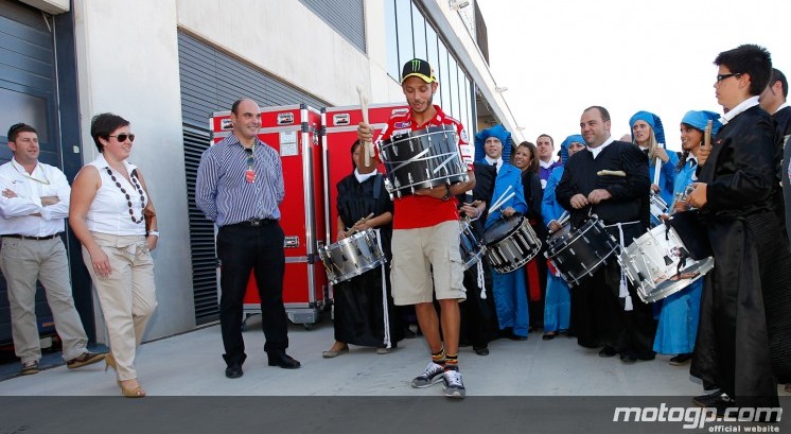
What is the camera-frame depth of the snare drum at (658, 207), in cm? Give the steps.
Opposite edges: (653, 192), (653, 227)
True size parallel to the image plane ≈ 28.8 cm
Size in pixels = 227 - 192 = 35 px
Focal length ≈ 630 px
Distance from the camera = focal length · true size / size in pixels = 630 · 28.8 / 35 = 518.4 cm
